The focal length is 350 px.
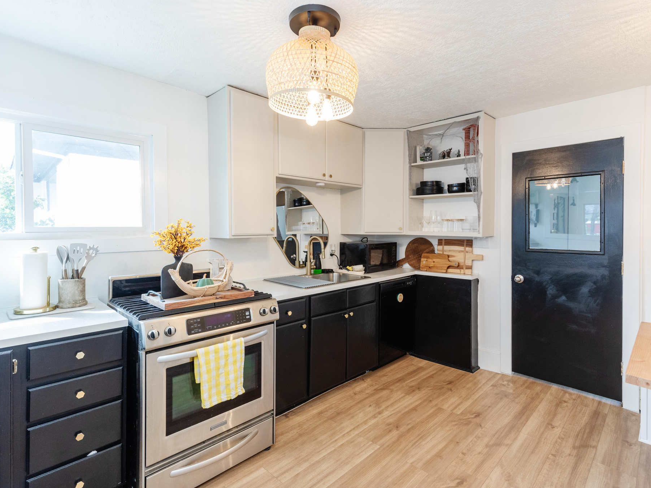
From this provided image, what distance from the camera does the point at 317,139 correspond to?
316 cm

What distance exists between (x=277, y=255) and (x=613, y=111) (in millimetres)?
2928

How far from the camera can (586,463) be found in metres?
2.01

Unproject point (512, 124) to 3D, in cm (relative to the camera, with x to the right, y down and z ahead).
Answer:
(170, -109, 319)

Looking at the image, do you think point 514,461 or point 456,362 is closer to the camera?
point 514,461

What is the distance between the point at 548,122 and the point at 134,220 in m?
3.37

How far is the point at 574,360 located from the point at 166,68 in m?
3.73

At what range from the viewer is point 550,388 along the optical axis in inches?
116

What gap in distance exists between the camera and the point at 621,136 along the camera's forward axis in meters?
2.63

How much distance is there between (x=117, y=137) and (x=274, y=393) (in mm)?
1982

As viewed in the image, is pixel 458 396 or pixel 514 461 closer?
pixel 514 461

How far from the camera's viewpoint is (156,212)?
2513mm

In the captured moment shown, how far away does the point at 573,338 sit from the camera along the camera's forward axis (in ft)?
9.38

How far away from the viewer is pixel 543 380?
3.06m

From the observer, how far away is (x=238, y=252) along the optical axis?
295 centimetres

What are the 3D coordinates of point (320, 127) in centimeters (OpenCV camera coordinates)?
(-5, -105, 318)

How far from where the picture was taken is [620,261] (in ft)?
8.65

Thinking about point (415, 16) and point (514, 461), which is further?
point (514, 461)

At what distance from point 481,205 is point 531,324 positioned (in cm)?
113

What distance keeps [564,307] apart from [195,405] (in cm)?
286

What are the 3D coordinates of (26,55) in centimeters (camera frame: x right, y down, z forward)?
(-169, -106, 203)

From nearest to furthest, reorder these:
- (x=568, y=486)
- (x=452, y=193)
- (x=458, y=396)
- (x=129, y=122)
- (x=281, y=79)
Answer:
(x=281, y=79) < (x=568, y=486) < (x=129, y=122) < (x=458, y=396) < (x=452, y=193)

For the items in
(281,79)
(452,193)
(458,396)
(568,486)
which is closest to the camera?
(281,79)
